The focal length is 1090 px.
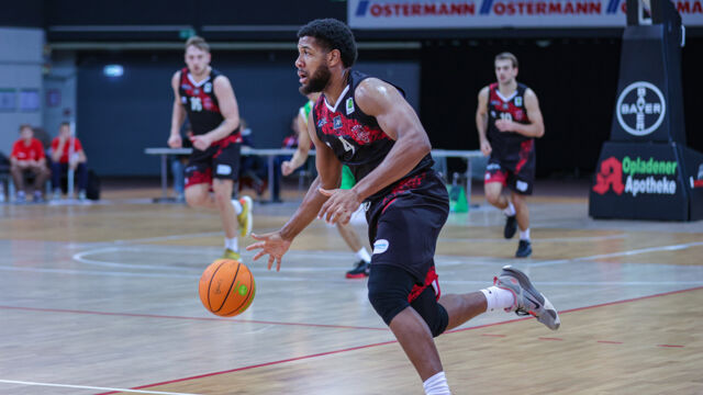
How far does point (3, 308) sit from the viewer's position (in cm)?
801

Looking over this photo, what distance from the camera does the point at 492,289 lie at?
555 centimetres

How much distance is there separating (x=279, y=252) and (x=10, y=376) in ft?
5.20

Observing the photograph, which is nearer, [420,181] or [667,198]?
[420,181]

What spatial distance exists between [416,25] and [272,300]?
2037 cm

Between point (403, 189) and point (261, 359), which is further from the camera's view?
point (261, 359)

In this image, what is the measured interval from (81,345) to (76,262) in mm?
4883

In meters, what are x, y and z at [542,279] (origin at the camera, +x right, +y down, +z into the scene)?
(1.67, 0.72, 9.57)

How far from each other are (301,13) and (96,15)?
19.5 ft

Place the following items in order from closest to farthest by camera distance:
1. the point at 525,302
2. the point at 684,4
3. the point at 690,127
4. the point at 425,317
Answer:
the point at 425,317, the point at 525,302, the point at 684,4, the point at 690,127

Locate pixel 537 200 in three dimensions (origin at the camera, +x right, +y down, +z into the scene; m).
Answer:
(3.96, 0.06, 23.23)

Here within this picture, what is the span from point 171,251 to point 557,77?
21376 mm

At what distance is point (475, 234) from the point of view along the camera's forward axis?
14.7 m

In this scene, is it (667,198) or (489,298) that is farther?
(667,198)

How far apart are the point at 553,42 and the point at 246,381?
27402 mm

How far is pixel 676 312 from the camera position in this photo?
7613 mm

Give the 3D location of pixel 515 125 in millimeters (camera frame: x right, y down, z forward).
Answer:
(1764, -773, 11727)

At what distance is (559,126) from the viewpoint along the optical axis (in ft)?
106

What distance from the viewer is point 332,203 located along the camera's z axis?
4348 millimetres

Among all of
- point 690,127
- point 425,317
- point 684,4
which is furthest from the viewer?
point 690,127

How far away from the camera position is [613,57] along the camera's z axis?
102 ft

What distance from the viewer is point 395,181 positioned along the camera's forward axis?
4871 millimetres

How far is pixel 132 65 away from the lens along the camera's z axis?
33.2 metres
